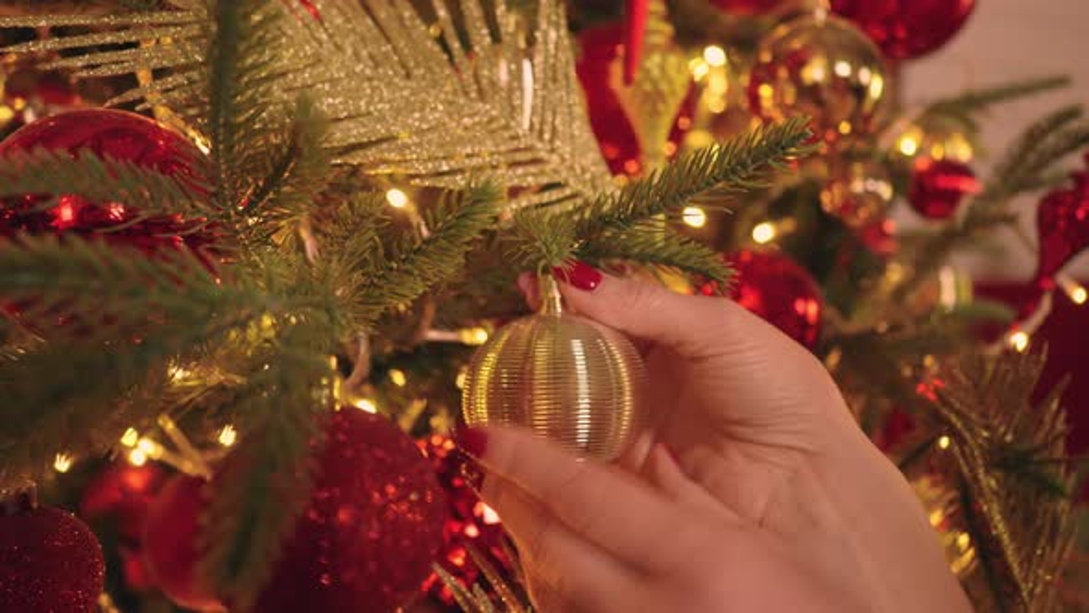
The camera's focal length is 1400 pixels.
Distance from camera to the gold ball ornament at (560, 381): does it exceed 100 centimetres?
Nope.
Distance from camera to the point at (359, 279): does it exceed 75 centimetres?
Nope.
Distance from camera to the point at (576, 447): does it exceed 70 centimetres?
Nope.
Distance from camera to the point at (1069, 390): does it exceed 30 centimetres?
Yep.
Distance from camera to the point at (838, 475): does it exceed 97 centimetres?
Nope.
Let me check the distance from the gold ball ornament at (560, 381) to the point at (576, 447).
23 millimetres.
